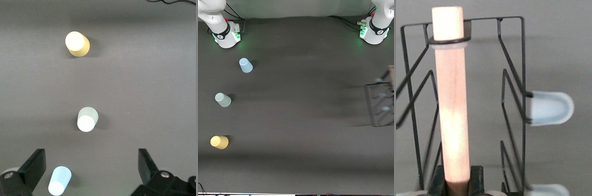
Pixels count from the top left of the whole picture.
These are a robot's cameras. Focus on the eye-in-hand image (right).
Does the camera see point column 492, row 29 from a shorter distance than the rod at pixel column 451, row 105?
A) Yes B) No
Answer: B
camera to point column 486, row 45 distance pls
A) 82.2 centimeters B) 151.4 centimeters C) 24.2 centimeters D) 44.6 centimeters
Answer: D
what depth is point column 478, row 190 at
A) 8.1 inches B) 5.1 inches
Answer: B
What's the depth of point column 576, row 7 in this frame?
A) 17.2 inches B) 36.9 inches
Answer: A
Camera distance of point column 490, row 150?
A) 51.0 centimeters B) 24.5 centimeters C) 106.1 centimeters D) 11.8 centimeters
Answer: A
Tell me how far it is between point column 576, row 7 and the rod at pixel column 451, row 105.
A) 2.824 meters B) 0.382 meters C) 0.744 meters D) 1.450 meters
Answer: B
